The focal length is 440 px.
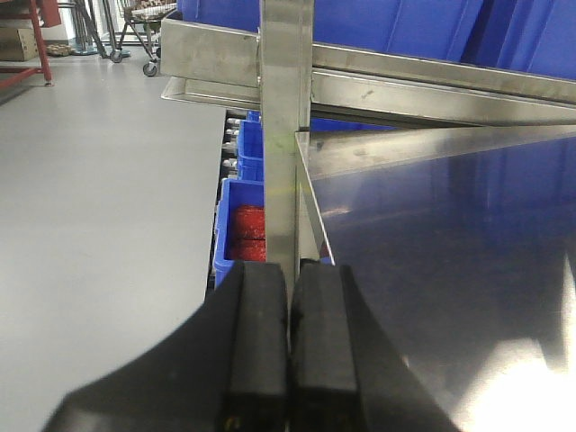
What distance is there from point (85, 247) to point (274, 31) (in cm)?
122.5

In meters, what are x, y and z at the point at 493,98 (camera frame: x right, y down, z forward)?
(0.292, -0.133, 0.602)

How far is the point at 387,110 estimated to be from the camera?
59.5cm

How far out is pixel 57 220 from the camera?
1.643 metres

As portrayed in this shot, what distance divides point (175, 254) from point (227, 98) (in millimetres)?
961

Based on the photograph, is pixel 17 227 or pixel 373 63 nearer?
pixel 373 63

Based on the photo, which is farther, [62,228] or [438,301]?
[62,228]

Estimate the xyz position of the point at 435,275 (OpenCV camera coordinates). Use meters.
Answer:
(0.114, 0.056, 0.320)

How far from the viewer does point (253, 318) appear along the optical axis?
9.3 cm

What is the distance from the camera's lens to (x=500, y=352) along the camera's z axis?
0.257 meters

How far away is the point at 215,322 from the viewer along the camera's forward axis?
0.089 m

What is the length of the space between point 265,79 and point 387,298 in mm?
337

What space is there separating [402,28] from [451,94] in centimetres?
13.8

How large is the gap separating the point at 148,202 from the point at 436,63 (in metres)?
1.390

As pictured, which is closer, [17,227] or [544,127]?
[544,127]

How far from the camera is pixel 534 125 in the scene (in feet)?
2.052

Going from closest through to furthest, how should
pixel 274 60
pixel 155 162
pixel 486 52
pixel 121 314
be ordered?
pixel 274 60
pixel 486 52
pixel 121 314
pixel 155 162

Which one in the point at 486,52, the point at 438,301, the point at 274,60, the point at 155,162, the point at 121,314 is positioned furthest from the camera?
the point at 155,162

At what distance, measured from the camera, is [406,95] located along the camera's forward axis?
58.8 cm

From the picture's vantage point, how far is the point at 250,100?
0.598m

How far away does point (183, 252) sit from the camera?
1.482m

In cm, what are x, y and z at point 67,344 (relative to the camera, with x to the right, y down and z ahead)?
(-52.9, 37.3, 113.7)

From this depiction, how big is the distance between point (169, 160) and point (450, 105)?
170.7 centimetres
